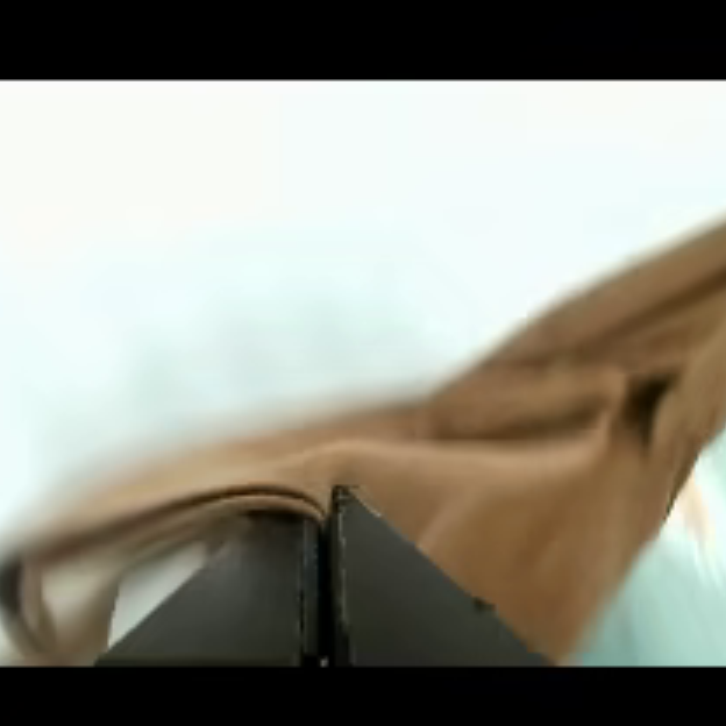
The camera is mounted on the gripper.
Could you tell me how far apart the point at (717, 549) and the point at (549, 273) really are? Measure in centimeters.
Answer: 29.9 cm.
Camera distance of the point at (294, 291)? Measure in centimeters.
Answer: 65.5 cm.
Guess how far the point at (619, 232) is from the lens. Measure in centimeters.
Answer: 92.6 cm.
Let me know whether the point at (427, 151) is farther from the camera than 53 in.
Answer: No.
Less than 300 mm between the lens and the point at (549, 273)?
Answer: No.
